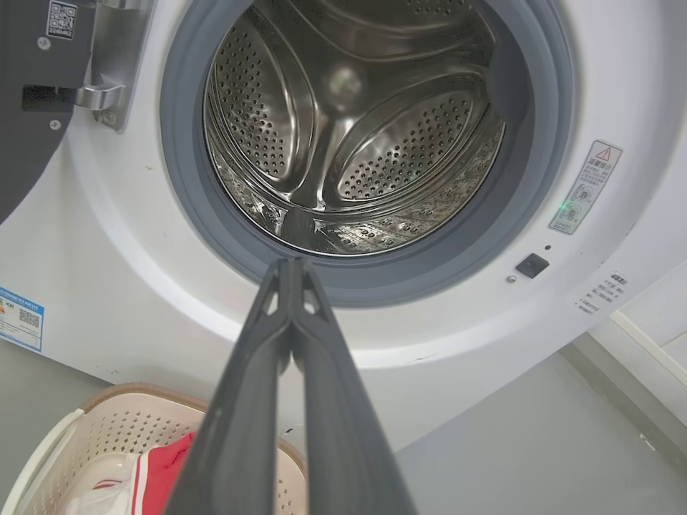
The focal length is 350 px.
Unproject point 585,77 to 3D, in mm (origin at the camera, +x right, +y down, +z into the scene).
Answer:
(179, -134, 276)

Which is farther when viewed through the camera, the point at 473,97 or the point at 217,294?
the point at 473,97

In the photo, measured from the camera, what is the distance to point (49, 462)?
11.80 inches

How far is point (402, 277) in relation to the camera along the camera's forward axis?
0.401 meters

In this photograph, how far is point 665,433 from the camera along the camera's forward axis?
4.531 ft

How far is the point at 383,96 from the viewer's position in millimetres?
647

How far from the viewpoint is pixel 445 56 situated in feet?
1.964

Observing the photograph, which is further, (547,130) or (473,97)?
(473,97)

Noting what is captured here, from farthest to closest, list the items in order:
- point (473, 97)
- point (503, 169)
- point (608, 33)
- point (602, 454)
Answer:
point (602, 454)
point (473, 97)
point (503, 169)
point (608, 33)

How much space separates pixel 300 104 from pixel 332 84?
0.226 feet

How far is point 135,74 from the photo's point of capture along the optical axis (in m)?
0.264

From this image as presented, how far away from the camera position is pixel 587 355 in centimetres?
152.5

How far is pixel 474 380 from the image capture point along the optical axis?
45.3 cm

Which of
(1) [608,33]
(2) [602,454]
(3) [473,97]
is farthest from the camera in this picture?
(2) [602,454]

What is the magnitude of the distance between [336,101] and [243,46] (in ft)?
0.630

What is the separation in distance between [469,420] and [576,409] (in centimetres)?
55.6

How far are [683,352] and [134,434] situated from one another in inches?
80.26

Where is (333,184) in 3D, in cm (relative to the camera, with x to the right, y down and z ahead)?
(-2.3, -15.6, 75.4)

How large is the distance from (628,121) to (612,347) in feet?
5.854

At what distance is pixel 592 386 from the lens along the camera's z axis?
1414 mm

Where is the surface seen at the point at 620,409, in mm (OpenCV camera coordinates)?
(1015, 559, 1402)

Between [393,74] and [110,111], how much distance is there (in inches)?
19.10

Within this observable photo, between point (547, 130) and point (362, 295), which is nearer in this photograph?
point (547, 130)
